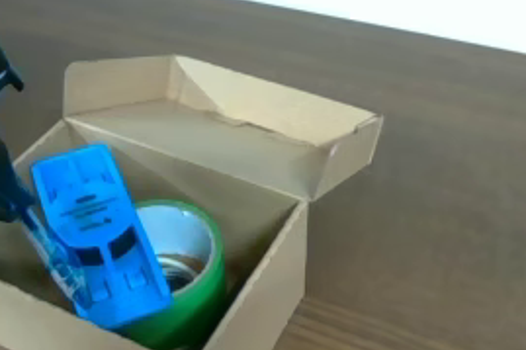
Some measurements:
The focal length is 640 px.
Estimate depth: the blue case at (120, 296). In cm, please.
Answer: 37
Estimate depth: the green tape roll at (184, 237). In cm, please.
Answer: 43
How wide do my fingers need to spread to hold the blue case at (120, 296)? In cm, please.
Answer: 5
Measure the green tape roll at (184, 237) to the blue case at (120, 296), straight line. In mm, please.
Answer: 78
